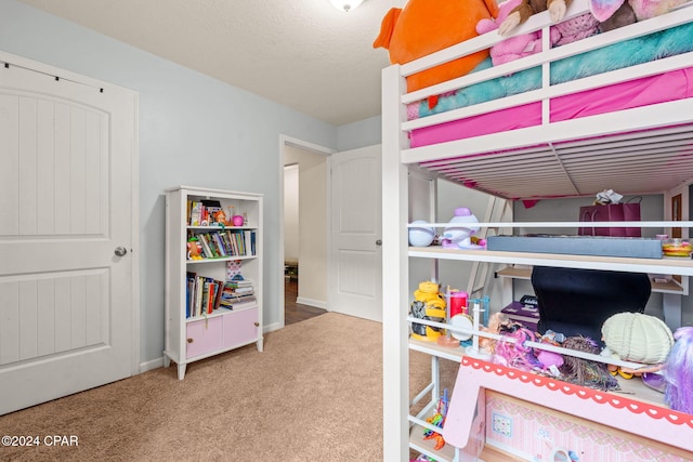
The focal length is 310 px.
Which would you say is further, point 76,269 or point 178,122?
point 178,122

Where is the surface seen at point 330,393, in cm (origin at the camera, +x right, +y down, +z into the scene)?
(-10, 103, 196)

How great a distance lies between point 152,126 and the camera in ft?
7.79

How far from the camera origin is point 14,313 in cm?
182

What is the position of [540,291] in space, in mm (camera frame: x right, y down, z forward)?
(929, 290, 1477)

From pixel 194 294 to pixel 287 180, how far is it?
4.30 metres

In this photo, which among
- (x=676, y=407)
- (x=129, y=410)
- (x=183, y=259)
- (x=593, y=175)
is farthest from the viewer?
(x=183, y=259)

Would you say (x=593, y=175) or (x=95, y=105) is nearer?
(x=593, y=175)

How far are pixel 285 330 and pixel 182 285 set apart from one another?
1298 mm

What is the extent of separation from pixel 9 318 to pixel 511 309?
3229 mm

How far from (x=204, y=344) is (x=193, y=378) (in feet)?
0.77

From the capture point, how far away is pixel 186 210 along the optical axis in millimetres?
2307

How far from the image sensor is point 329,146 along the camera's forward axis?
393 centimetres

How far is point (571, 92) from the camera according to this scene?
0.71 m

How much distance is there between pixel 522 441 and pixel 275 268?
2.69m

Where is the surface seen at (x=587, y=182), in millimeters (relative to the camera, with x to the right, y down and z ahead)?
(1196, -242, 1534)

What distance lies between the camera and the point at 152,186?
238 centimetres

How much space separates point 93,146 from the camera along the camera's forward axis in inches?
82.4

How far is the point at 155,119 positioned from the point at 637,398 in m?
3.01

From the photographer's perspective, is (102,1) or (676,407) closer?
(676,407)

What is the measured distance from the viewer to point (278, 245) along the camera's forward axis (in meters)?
3.30

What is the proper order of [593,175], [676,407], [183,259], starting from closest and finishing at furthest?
[676,407] < [593,175] < [183,259]

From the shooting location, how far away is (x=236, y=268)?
2795 millimetres
